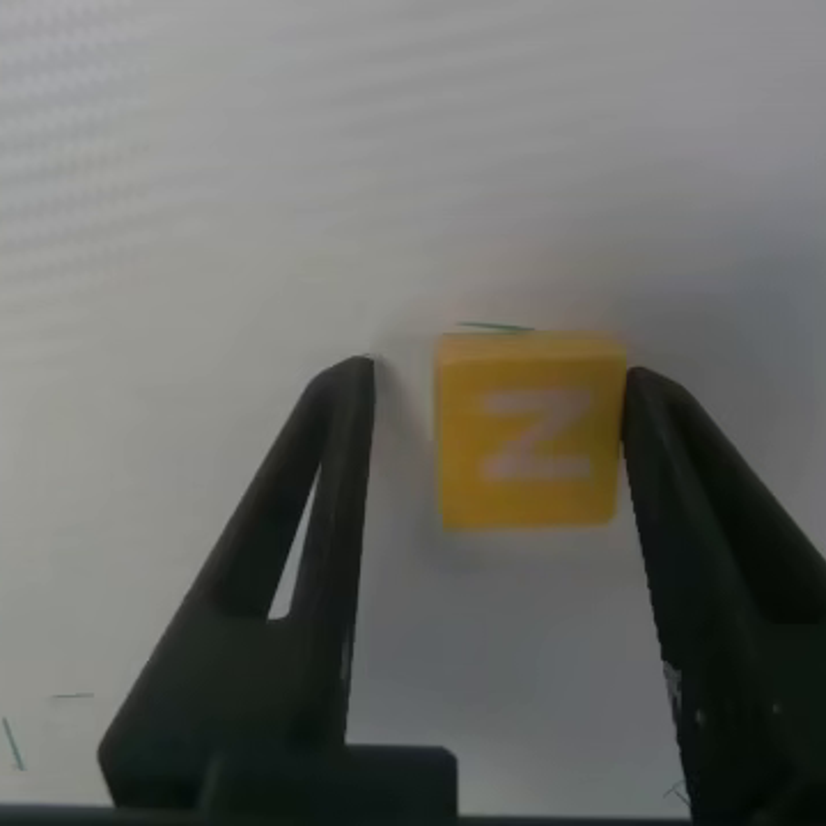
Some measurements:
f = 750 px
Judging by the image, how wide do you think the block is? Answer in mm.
33 mm

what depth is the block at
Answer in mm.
132 mm

